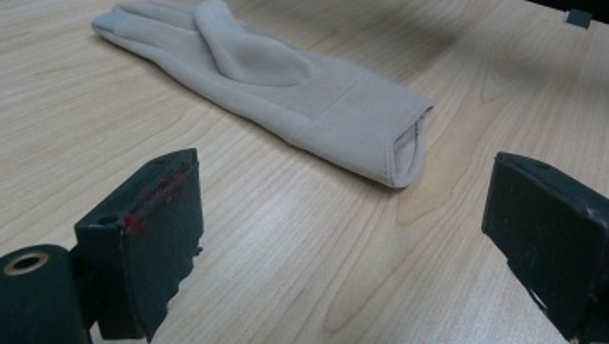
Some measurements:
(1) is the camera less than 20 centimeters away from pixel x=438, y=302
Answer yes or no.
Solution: Yes.
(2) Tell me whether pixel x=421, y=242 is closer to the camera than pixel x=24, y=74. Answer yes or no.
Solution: Yes.
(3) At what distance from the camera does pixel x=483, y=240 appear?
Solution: 16.2 centimeters.
